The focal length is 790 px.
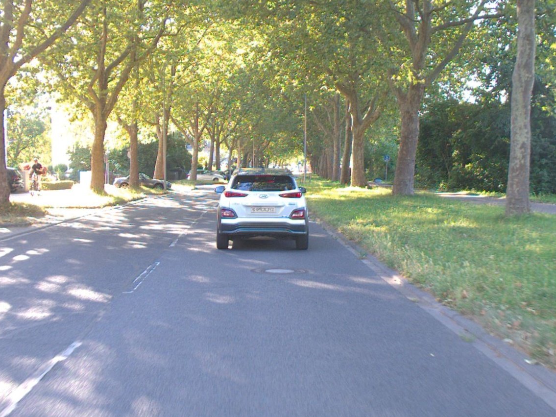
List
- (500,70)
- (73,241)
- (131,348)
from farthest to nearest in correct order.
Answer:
(500,70) > (73,241) > (131,348)

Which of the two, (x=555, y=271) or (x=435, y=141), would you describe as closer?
(x=555, y=271)

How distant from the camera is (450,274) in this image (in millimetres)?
10176

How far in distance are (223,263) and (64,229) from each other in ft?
27.0

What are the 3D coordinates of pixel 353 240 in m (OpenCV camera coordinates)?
(1.62, 0.66, 17.10)

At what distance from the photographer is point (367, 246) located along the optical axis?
1565 cm

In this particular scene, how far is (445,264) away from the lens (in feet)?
38.0

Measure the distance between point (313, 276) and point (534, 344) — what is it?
519 centimetres

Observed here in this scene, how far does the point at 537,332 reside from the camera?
7038 millimetres

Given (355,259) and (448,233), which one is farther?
(448,233)

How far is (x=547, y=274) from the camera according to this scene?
9.75m

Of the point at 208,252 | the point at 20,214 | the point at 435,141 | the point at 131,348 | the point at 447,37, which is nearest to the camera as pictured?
the point at 131,348

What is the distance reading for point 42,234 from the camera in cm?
1817

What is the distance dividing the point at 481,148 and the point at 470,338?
3867 cm

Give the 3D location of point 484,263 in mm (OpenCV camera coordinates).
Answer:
(2899, 737, 11242)

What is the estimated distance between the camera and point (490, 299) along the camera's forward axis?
884 cm

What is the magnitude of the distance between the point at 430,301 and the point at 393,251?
291 cm

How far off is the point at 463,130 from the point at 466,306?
41435mm

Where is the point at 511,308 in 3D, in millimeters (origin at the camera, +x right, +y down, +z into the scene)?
(2382, 974, 8189)

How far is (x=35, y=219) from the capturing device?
23.3 m

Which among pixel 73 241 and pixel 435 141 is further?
pixel 435 141

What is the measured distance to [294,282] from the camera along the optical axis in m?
11.0

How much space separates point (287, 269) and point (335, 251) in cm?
299
